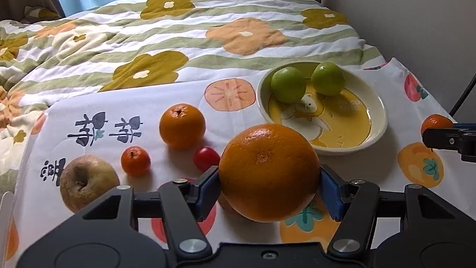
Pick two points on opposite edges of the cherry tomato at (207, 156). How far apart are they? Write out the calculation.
Real size ~ 3.1 cm
Opposite edges: (194, 163), (217, 152)
Size in the image = sqrt((217 - 194)**2 + (163 - 152)**2) = 25 px
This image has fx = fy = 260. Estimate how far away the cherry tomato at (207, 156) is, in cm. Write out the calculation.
Distance = focal length * real size / size in the image = 260 * 3.1 / 25 = 32.2 cm
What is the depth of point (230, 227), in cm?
25.9
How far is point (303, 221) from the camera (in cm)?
27.2
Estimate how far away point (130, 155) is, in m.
0.28
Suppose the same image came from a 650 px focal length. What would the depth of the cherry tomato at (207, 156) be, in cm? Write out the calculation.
Distance = focal length * real size / size in the image = 650 * 3.1 / 25 = 80.6 cm
